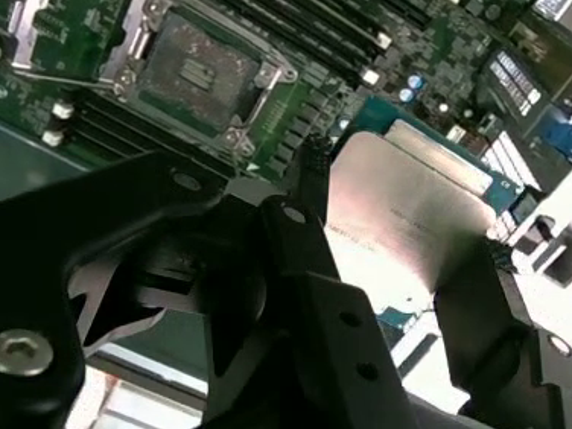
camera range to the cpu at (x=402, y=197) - 14.1 centimeters
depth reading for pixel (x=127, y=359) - 29.1 centimeters
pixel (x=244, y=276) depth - 10.8 centimeters
